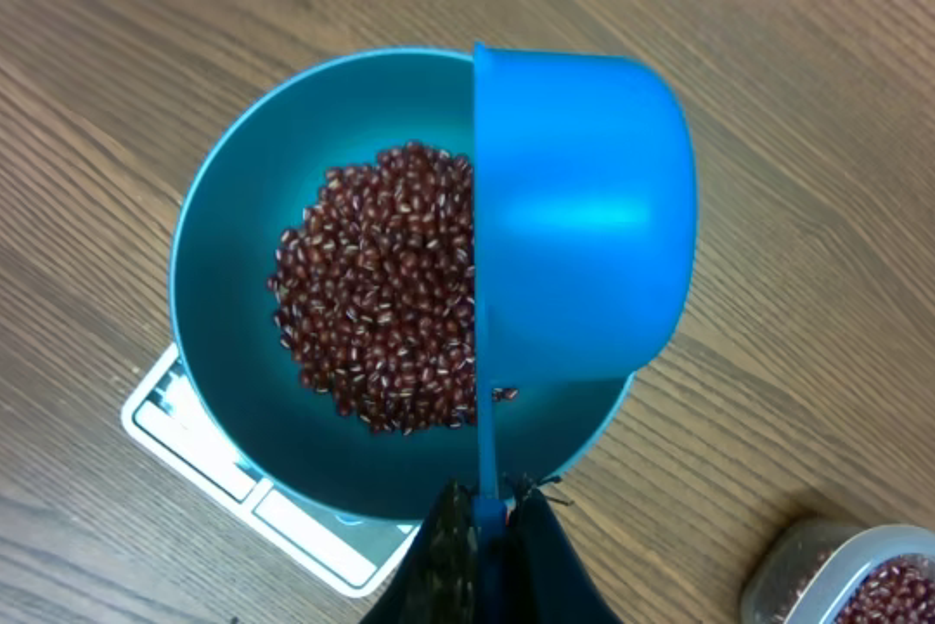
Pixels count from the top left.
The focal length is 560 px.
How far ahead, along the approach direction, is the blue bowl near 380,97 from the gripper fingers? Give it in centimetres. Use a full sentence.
The approach depth from the fingertips to the blue bowl near 380,97 is about 16.3 centimetres.
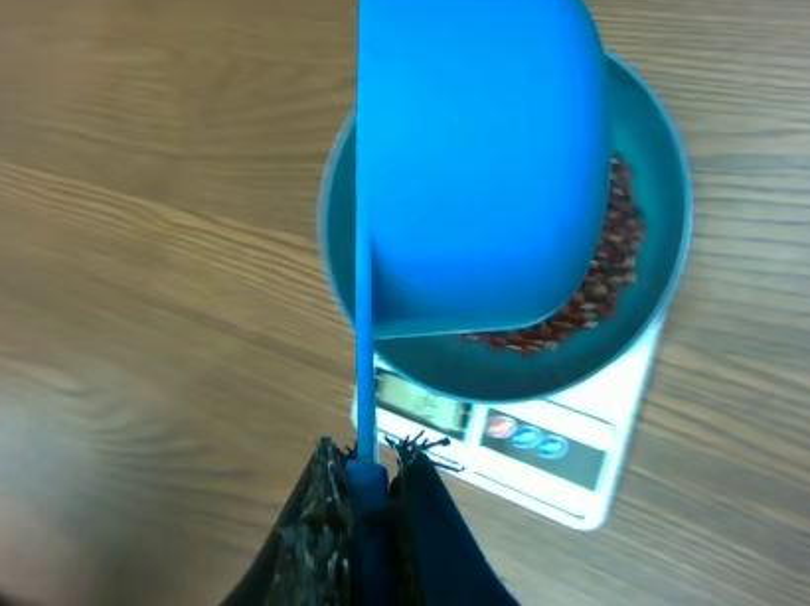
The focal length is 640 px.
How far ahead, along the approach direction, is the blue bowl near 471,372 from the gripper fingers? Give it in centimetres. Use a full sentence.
The approach depth from the fingertips to the blue bowl near 471,372 is about 18.4 centimetres.
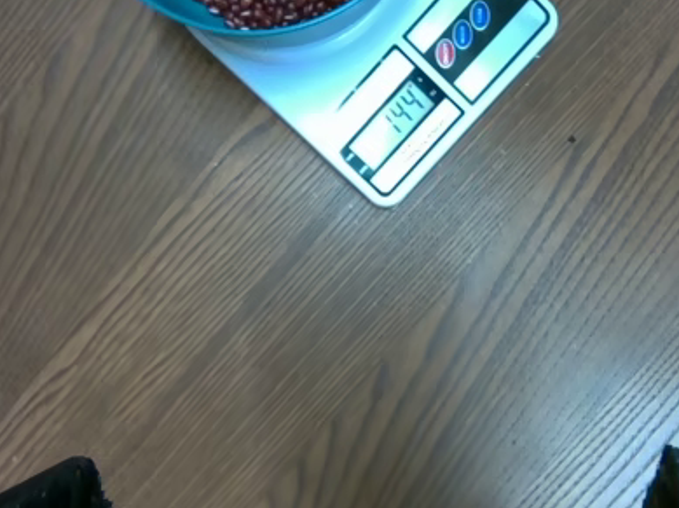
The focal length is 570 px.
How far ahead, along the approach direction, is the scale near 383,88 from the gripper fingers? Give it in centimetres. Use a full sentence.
The approach depth from the fingertips to the scale near 383,88 is about 27.4 centimetres.
